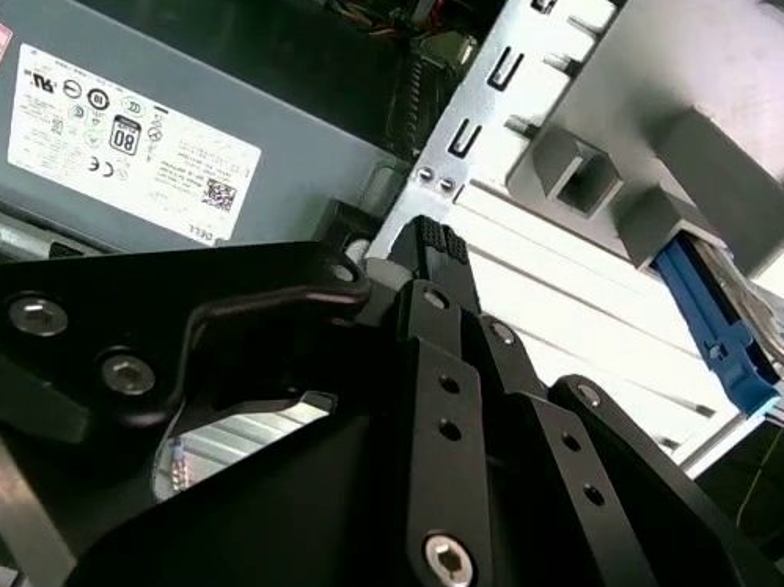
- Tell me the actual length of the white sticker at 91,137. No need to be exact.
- Approximately 8 centimetres.
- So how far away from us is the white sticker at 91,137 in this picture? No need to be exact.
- 20 centimetres or so.
